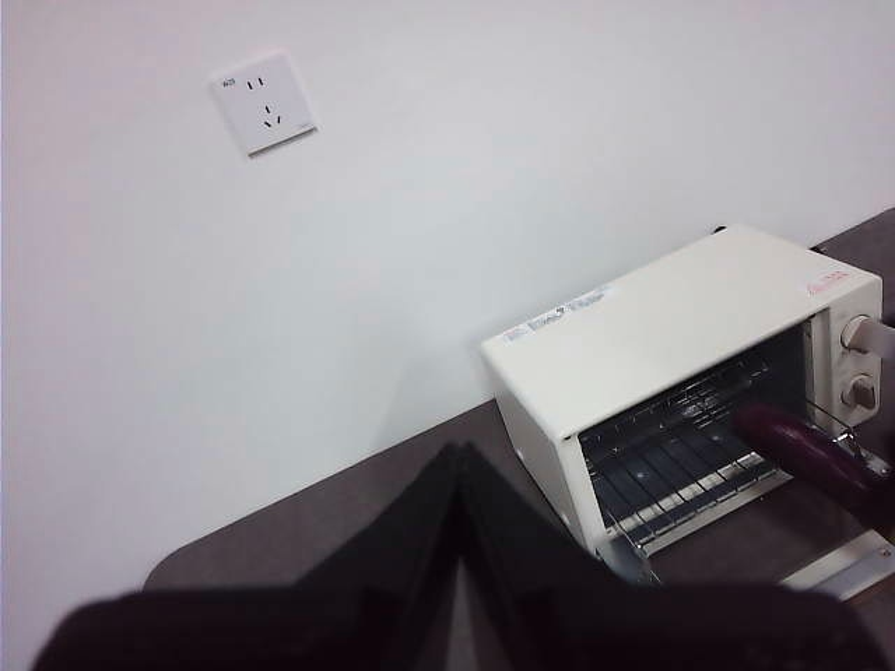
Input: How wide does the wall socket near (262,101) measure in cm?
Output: 8.6
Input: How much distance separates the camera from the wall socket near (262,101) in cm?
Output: 72.0
